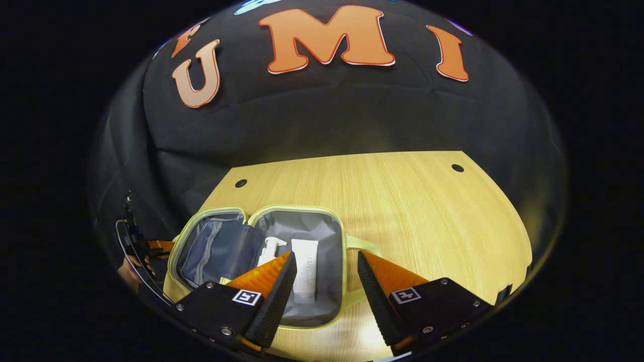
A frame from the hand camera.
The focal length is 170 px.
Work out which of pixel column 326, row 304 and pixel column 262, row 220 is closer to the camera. pixel column 326, row 304
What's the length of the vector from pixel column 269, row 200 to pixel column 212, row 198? approx. 25.5 cm
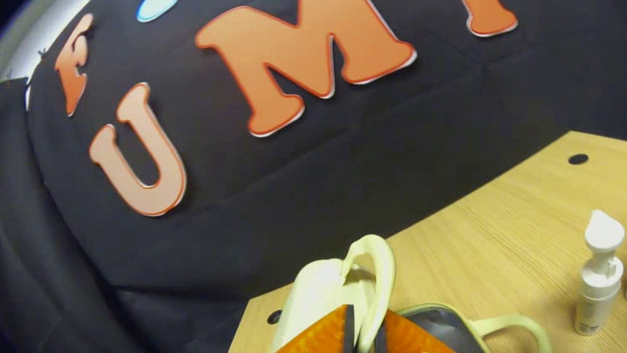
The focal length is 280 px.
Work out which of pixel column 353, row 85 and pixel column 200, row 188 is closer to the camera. pixel column 353, row 85
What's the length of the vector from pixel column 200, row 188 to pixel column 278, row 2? approx. 49.9 cm
